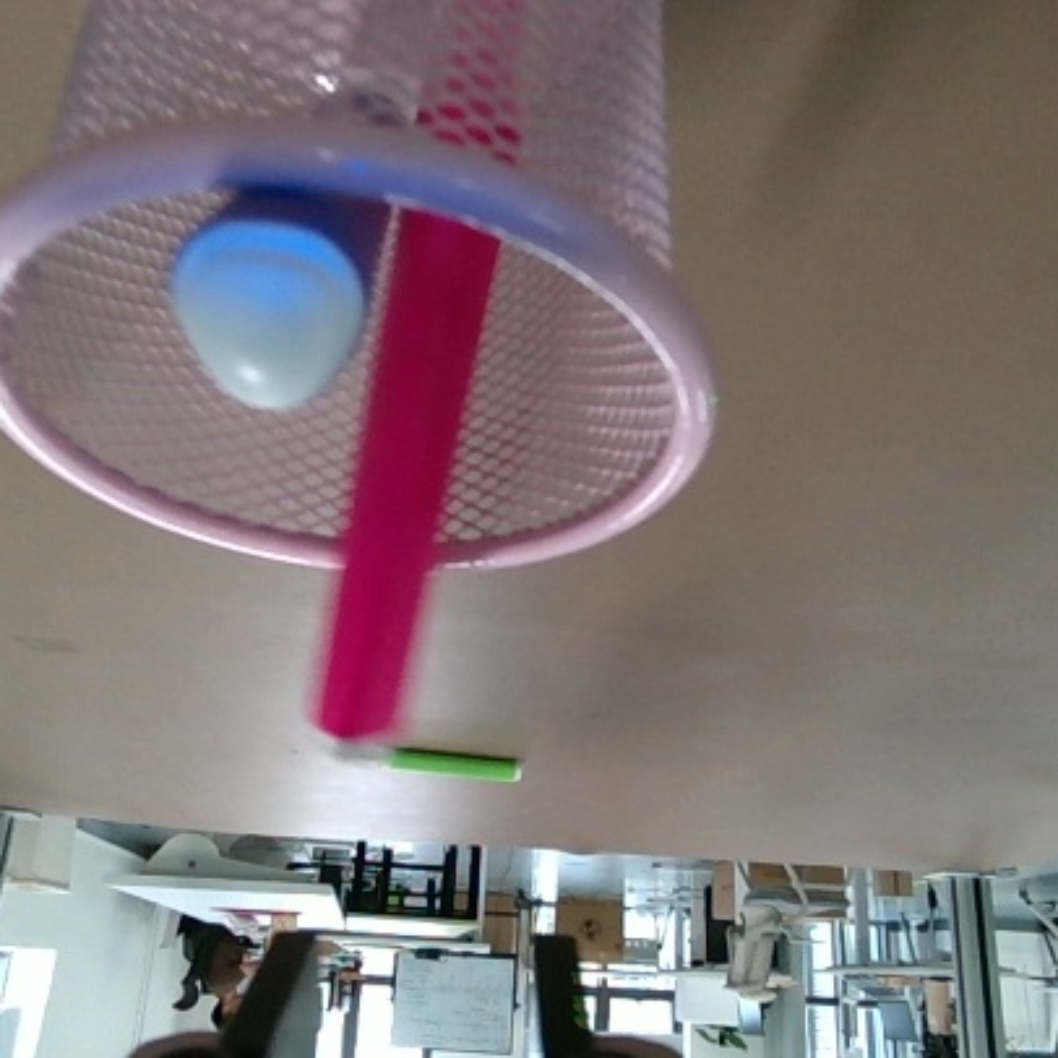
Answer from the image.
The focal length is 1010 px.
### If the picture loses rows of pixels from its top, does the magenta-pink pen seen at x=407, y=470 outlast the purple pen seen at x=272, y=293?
yes

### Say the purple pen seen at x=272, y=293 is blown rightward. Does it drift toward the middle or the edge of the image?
the middle

